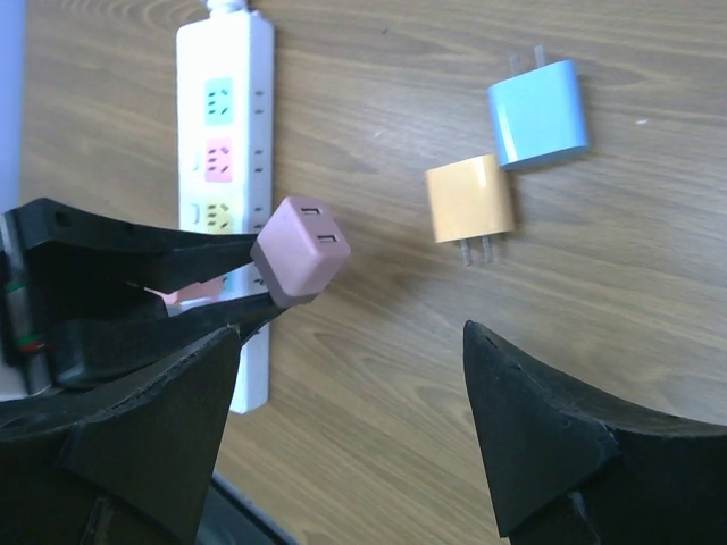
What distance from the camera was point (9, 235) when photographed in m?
0.182

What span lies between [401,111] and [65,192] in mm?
453

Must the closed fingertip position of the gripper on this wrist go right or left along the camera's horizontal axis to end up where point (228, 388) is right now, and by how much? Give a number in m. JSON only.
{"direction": "left", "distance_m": 0.037}

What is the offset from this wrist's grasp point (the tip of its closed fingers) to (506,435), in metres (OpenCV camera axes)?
(0.037, 0.017, -0.047)

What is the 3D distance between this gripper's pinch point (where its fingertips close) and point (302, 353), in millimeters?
212

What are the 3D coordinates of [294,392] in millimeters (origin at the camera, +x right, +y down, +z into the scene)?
(-57, 94, 362)

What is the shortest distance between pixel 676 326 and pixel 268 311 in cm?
20.8

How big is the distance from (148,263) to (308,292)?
0.081 meters

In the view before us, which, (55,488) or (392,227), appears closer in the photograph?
(55,488)

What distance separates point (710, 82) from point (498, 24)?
0.108 metres

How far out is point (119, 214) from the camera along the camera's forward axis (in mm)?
470

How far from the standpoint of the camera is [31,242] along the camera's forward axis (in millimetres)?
182

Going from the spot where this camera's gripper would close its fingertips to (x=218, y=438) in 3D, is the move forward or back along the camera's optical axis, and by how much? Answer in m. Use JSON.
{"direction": "back", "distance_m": 0.020}

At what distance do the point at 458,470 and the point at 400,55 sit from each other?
0.269 metres

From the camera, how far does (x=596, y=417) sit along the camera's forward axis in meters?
0.070

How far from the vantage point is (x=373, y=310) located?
1.029 ft

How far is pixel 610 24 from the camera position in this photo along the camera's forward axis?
8.66 inches

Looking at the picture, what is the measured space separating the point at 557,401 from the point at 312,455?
31.3 cm

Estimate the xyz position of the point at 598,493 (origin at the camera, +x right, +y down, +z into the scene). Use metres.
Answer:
(0.032, 0.030, 0.062)

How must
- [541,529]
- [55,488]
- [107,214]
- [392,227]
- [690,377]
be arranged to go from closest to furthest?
[55,488], [541,529], [690,377], [392,227], [107,214]

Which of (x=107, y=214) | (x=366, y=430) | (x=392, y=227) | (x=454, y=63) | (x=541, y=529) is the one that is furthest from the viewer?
(x=107, y=214)

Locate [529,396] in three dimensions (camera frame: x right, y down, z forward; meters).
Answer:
(0.032, 0.023, 0.087)

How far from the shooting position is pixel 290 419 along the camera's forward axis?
0.368m

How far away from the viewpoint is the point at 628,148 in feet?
0.727

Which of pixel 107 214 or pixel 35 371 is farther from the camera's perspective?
pixel 107 214

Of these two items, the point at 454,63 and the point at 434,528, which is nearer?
the point at 454,63

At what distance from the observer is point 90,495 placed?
0.069 metres
